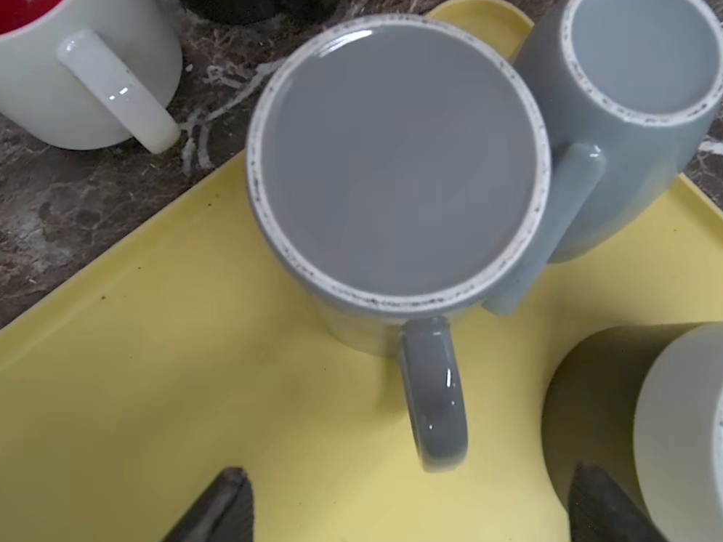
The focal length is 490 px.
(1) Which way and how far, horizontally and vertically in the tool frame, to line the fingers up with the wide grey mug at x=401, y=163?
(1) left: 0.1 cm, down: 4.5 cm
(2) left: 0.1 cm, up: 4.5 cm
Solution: (2) left: 0.1 cm, up: 4.5 cm
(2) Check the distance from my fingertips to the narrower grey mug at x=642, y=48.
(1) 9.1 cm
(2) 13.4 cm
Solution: (2) 13.4 cm
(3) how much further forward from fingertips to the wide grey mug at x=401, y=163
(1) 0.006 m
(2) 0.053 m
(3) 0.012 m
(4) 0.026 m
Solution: (2) 0.053 m
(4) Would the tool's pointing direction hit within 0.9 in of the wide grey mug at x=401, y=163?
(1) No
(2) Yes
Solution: (1) No
